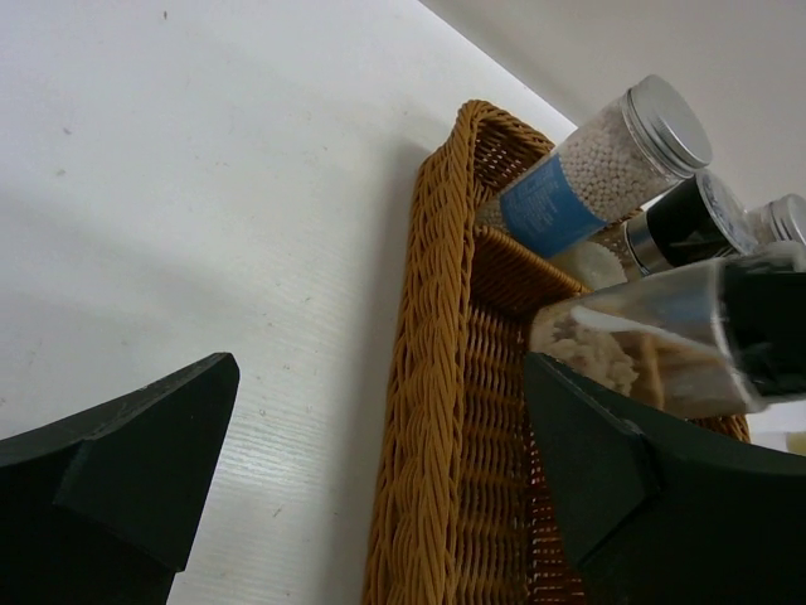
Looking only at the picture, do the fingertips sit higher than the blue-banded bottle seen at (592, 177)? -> No.
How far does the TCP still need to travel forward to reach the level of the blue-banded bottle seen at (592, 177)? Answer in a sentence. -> Along the tool axis, the blue-banded bottle seen at (592, 177) sits beyond the tool tip by 149 mm.
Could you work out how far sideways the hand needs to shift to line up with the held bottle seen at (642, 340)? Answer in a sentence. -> The sideways correction needed to align the end effector with the held bottle seen at (642, 340) is 108 mm right.
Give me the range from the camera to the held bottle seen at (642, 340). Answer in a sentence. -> The distance between the camera and the held bottle seen at (642, 340) comes out to 202 mm.
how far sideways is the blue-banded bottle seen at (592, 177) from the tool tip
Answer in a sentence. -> The horizontal offset in the image from the tool tip to the blue-banded bottle seen at (592, 177) is 116 mm right.
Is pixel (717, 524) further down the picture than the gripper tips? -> Yes.
